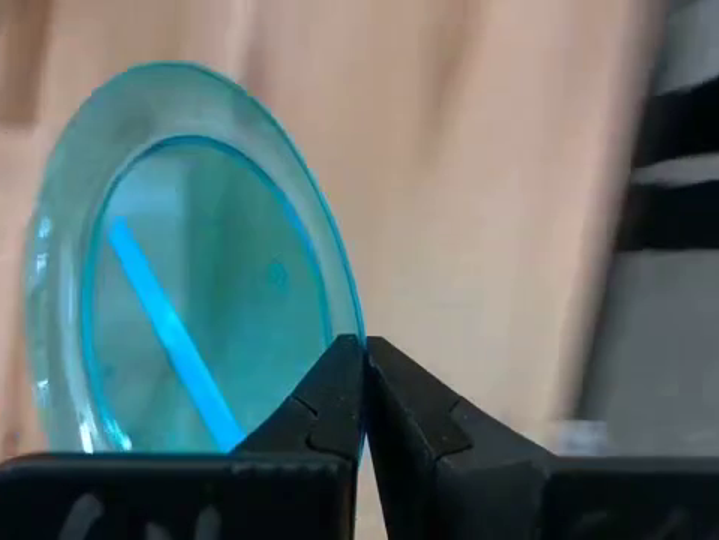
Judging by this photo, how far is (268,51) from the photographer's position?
239 mm

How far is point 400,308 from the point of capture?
0.269 meters

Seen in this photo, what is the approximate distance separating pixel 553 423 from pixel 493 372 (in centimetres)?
5.4

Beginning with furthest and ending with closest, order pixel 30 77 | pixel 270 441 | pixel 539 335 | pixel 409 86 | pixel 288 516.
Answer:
pixel 539 335 > pixel 409 86 > pixel 30 77 > pixel 270 441 > pixel 288 516

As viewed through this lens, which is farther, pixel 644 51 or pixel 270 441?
pixel 644 51

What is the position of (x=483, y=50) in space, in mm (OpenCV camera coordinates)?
(67, -119, 269)

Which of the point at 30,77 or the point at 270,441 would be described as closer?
the point at 270,441

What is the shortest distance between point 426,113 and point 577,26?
4.11 inches

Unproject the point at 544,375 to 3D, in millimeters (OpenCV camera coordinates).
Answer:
(110, 64, 299)

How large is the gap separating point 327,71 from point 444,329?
0.152 metres

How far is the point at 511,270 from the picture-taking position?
28.7 cm

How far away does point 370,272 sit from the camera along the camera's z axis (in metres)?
0.262

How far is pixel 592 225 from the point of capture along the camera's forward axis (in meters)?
0.299

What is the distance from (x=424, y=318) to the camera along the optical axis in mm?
274

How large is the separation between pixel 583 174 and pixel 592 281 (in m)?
0.063

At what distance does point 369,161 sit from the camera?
0.257m

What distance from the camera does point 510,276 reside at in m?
0.287
